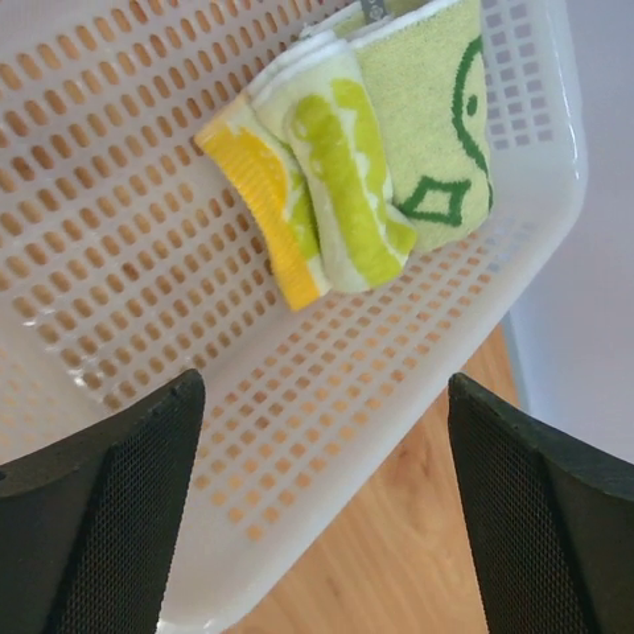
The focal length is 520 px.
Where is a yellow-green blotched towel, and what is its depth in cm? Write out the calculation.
Pixel: (315, 106)
Endpoints: (295, 62), (390, 279)
Apparent size = √((390 − 295)² + (279 − 62)²) = 237 px
Physical size ≈ 11.7 cm
Distance from the camera = focal length × physical size / apparent size = 520 × 11.7 / 237 = 25.7 cm
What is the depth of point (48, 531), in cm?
6.8
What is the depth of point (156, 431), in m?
0.110
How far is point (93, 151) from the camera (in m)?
0.237
